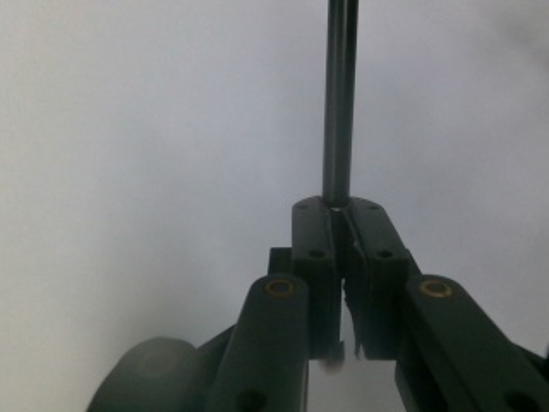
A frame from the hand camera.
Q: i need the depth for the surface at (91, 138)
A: 173 millimetres
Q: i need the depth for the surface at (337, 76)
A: 77 millimetres
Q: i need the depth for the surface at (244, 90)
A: 159 millimetres
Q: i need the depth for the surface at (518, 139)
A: 133 millimetres
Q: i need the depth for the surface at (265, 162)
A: 154 millimetres
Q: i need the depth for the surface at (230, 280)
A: 152 millimetres
